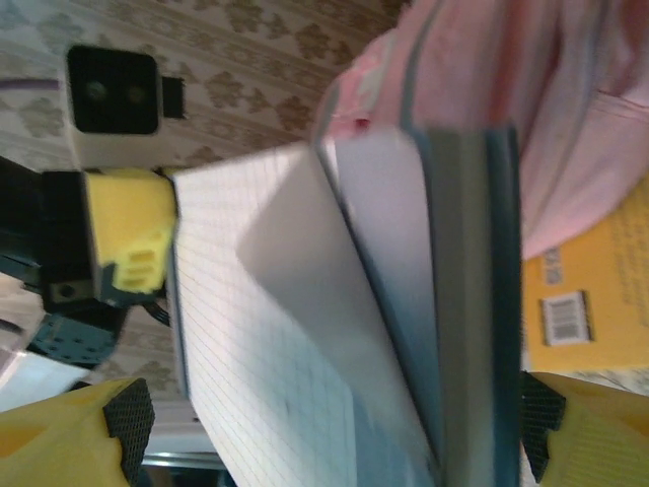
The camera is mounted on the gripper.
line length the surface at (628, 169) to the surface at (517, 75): 8.8 cm
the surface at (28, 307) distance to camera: 62.9 cm
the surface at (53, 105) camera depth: 66.0 cm
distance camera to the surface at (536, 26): 25.0 cm
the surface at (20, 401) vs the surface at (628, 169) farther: the surface at (20, 401)
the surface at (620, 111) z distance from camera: 21.9 cm
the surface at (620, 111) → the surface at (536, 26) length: 7.7 cm
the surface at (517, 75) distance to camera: 24.8 cm
